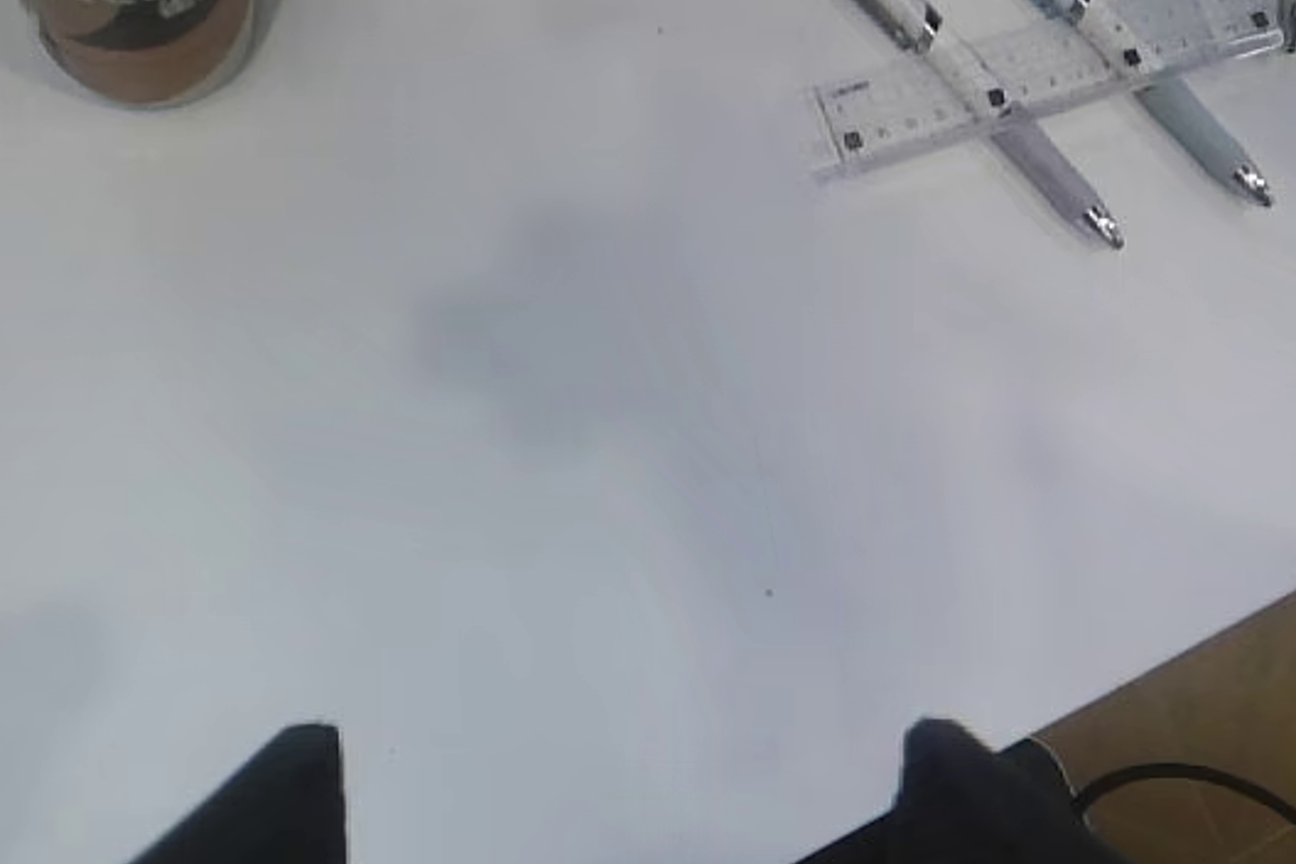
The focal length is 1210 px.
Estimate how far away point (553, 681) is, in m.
0.330
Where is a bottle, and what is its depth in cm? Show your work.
Location: (148, 20)
Edges: (40, 24), (251, 24)
Size in the image = 251 - 40 = 211 px
True size ≈ 5.2 cm
Distance from the camera = focal length · true size / size in the image = 1210 · 5.2 / 211 = 29.8 cm
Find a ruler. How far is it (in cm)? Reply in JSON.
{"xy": [897, 114], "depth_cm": 37.1}
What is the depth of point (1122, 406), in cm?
37.6
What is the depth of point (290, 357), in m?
0.330
